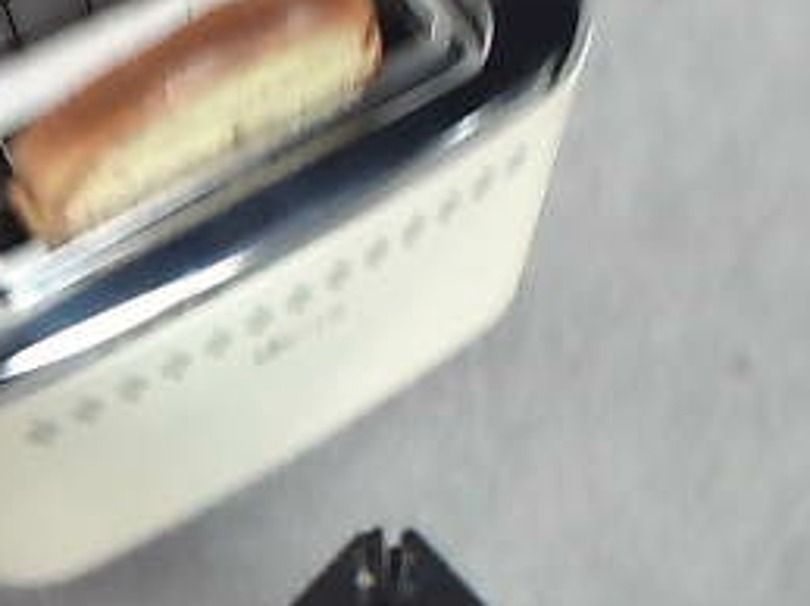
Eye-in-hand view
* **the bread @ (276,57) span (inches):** 4.1
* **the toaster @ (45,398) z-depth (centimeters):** 37.1
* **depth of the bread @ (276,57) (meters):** 0.364
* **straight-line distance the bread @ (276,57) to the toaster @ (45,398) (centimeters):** 10.7
